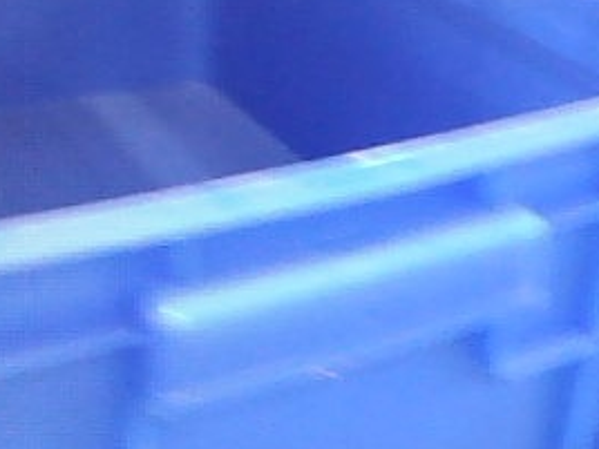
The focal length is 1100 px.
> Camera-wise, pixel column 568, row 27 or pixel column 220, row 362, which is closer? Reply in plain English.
Should be pixel column 220, row 362.
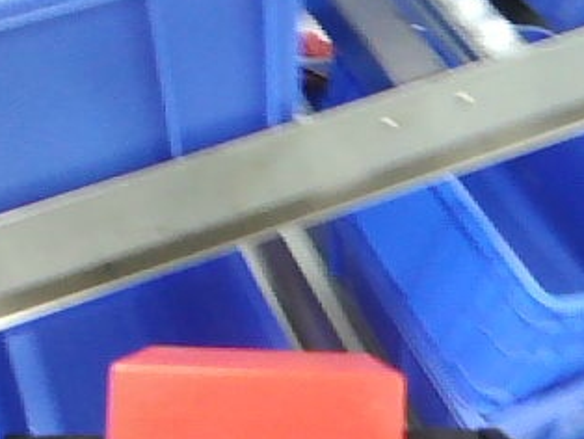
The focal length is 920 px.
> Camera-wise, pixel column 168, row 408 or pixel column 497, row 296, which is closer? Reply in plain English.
Should be pixel column 168, row 408.
